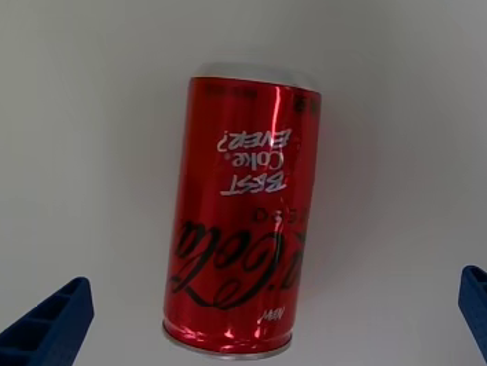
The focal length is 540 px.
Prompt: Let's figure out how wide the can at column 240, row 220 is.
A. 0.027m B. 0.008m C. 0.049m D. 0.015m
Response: C

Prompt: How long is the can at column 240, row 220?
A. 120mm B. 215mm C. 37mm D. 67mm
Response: A

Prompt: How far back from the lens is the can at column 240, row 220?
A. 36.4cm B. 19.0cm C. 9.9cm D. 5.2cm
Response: B

